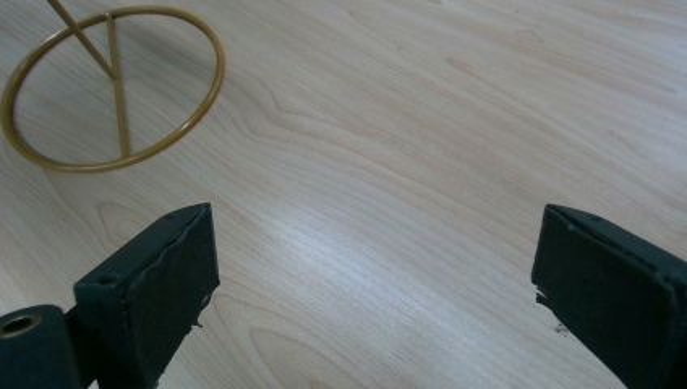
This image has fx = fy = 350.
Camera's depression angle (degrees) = 64
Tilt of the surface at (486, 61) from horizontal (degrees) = 0
